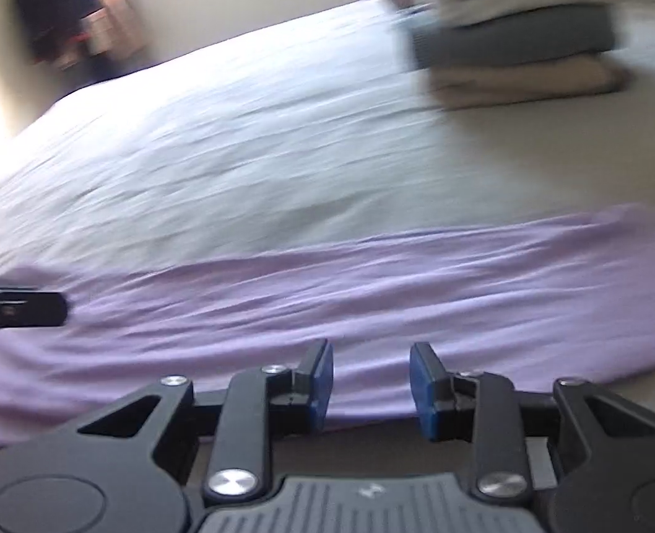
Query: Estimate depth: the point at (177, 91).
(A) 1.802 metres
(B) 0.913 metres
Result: B
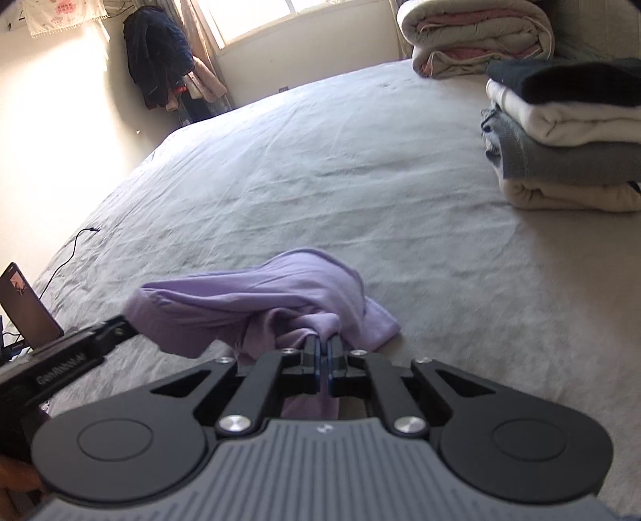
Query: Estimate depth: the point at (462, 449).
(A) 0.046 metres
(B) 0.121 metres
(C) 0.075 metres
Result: A
